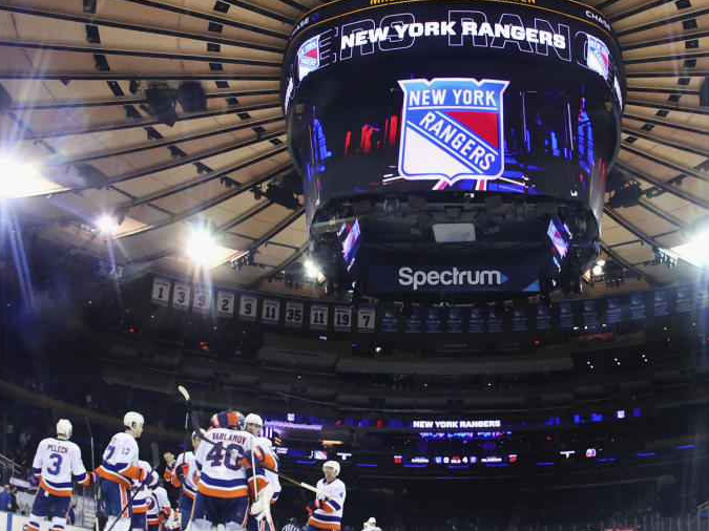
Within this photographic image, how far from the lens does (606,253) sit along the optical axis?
1074 inches

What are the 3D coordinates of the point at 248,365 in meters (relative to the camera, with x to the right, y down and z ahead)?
(-5.43, 5.15, 41.85)

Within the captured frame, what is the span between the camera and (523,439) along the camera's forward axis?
43.7m

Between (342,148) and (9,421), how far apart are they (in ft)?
72.8

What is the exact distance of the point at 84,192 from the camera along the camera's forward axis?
76.3 feet

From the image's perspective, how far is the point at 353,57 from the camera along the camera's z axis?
588 inches

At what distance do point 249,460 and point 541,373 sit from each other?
34937 mm

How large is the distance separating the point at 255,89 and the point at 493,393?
95.6 ft

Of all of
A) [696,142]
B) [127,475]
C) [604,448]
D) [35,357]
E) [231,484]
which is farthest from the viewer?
[604,448]

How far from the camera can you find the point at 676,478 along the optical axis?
134ft

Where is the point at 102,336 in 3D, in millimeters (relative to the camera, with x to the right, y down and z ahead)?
(-11671, 3294, 38030)

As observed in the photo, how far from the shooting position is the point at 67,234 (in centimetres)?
3059

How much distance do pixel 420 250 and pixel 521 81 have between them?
13.1ft

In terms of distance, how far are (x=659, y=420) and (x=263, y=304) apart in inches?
854

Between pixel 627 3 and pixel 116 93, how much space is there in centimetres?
1085

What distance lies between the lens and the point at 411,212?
587 inches

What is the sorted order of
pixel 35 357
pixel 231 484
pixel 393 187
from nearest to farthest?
1. pixel 231 484
2. pixel 393 187
3. pixel 35 357

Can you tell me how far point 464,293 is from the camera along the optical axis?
16.8 meters

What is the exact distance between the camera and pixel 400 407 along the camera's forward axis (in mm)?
43610

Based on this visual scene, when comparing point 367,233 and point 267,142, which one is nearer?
point 367,233

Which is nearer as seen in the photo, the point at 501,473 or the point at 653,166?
the point at 653,166

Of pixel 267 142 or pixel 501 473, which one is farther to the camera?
pixel 501 473

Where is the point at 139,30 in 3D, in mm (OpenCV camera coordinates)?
(-4128, -4502, 15859)
